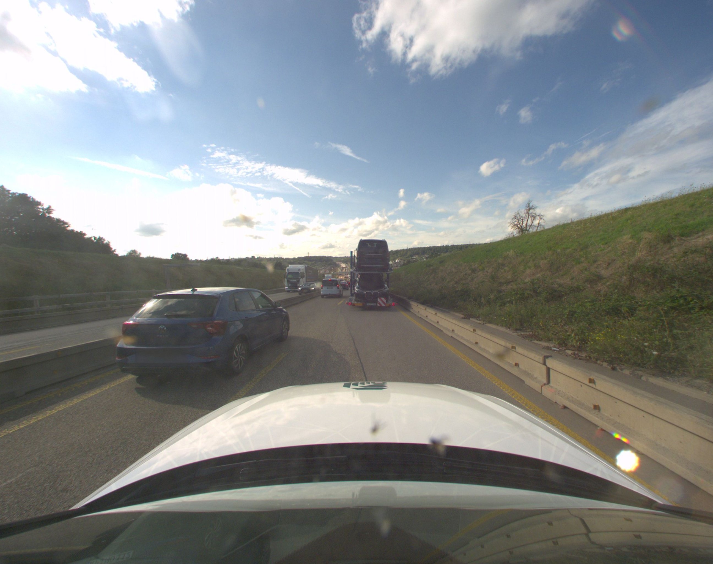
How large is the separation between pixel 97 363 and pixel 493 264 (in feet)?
84.0

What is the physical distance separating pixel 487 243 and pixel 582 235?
16.9 meters

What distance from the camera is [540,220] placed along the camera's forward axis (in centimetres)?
6042

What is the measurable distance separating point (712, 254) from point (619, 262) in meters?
2.21

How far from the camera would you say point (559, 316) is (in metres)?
7.90

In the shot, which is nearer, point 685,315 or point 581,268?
point 685,315

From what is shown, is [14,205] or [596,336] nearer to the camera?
[596,336]

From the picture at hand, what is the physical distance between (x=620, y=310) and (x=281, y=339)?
7862 millimetres

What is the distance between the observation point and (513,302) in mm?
9433

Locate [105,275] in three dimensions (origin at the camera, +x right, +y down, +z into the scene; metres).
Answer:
(-49.75, -0.93, 51.81)

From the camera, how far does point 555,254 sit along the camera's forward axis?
1698 cm

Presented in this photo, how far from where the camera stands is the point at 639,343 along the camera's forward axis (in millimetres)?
4359

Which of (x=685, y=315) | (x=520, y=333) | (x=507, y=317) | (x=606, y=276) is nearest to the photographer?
(x=685, y=315)

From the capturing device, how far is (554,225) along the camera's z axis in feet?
77.0

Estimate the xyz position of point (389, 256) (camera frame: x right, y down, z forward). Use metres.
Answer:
(1.51, -1.26, 14.40)

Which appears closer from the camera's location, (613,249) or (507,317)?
(507,317)

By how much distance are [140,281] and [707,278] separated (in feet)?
250

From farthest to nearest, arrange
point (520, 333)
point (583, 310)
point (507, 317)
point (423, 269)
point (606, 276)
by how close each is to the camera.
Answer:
point (423, 269) → point (606, 276) → point (507, 317) → point (520, 333) → point (583, 310)

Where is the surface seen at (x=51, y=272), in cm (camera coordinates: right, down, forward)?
(-4969, -131, 4275)

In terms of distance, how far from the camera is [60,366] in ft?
13.7

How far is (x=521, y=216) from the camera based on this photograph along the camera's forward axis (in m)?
63.4

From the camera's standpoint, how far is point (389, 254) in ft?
56.5

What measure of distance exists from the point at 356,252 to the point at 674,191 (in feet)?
62.2
